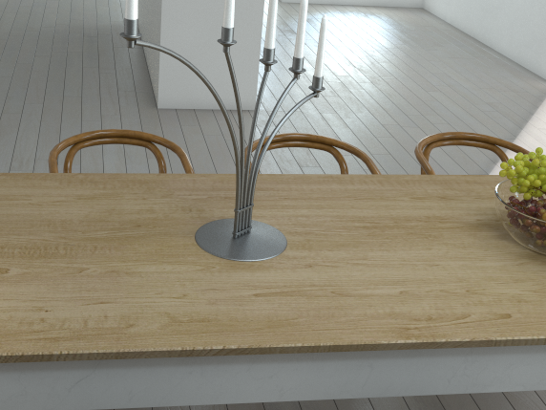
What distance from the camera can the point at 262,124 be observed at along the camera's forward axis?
580 cm

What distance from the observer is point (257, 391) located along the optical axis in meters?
2.05

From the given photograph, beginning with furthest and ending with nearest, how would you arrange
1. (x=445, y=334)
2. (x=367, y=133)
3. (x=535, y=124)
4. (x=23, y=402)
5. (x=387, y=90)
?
1. (x=387, y=90)
2. (x=535, y=124)
3. (x=367, y=133)
4. (x=445, y=334)
5. (x=23, y=402)

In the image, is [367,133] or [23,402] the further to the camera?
[367,133]

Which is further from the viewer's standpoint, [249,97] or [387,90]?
[387,90]

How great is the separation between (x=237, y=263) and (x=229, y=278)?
0.09m

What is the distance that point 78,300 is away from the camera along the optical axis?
2051mm

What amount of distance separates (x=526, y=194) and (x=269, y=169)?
2.65m

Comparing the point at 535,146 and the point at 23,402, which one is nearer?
the point at 23,402

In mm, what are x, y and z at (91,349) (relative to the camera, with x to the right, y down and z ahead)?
(-403, 319, 1875)

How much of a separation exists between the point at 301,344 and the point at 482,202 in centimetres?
112

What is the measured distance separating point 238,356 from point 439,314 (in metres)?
0.53

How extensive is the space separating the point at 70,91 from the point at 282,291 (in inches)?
171

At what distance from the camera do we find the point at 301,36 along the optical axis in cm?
232

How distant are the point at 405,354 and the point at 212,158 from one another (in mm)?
3199

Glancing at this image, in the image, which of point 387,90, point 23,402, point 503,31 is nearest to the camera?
point 23,402

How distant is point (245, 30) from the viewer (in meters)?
5.81

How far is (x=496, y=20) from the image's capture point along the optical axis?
843 cm

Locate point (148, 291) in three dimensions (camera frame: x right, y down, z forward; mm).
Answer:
(-312, 217, 2118)

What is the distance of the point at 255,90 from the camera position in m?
6.01

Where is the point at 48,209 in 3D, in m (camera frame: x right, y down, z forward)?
(-0.67, 0.01, 2.49)

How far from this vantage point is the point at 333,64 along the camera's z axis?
7434mm

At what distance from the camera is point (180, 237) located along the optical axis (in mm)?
2404
